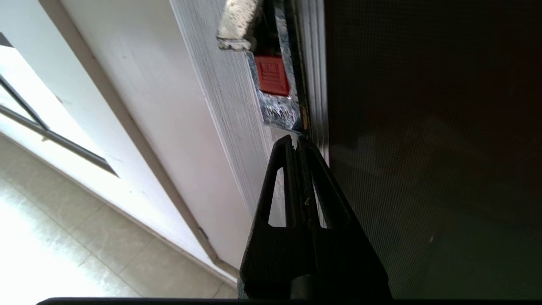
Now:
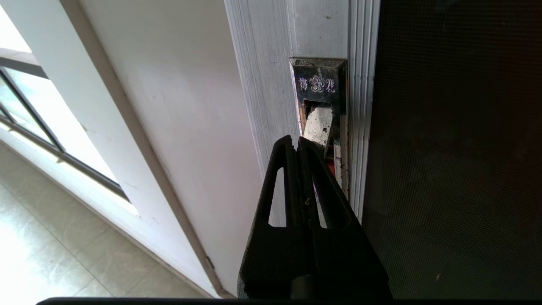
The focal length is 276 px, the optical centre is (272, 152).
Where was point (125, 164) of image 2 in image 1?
[106, 136]
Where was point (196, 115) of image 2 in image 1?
[169, 74]
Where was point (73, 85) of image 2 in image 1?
[38, 50]
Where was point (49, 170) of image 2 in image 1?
[36, 149]
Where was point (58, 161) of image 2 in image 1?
[43, 139]
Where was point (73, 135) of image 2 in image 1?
[53, 111]
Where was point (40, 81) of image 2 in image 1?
[8, 52]
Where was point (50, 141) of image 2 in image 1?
[32, 119]
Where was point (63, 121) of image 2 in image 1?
[41, 96]
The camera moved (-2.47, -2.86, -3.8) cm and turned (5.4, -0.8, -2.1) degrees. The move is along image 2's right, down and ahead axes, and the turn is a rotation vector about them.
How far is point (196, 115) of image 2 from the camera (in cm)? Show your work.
Match in image 1: (169, 74)
Lens distortion: small
Without the rotation = (169, 74) rotated by (-5.4, 0.8, 2.1) degrees = (178, 98)
Disparity in x = 178 - 196 = -18 px
Pixels from centre = 178 - 272 = -94 px
Depth = (focal length * move right - pixels from centre * move ahead) / disparity = (276 * (-2.47) - (-94) * (-3.8)) / (-18) = (-681.72 - 357.2) / (-18) = -1038.92 / (-18) = 57.7 cm
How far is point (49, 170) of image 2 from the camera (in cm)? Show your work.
Match in image 1: (36, 149)
Lens distortion: small
Without the rotation = (36, 149) rotated by (-5.4, 0.8, 2.1) degrees = (42, 166)
Disparity in x = 42 - 49 = -7 px, too small to triangulate
Estimated depth: about 225.3 cm
